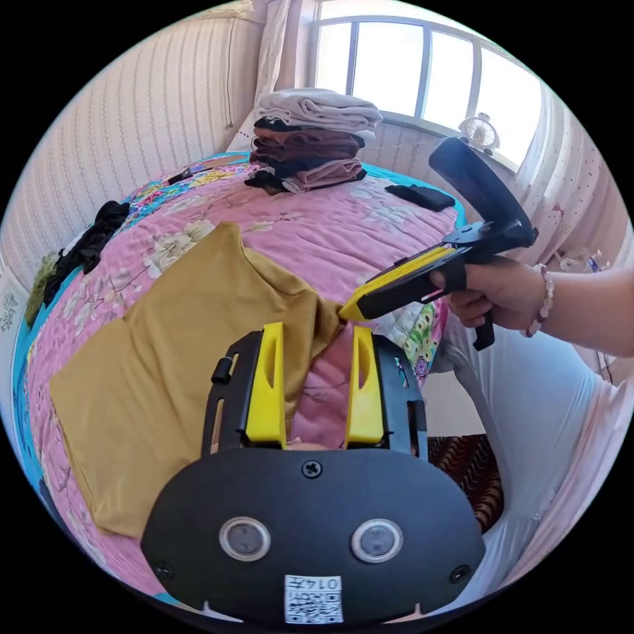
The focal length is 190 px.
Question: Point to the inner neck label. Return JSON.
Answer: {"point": null}

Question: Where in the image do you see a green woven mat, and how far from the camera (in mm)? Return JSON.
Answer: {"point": null, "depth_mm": null}

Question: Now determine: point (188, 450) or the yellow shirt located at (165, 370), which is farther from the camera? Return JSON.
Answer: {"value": "yellow shirt located at (165, 370)"}

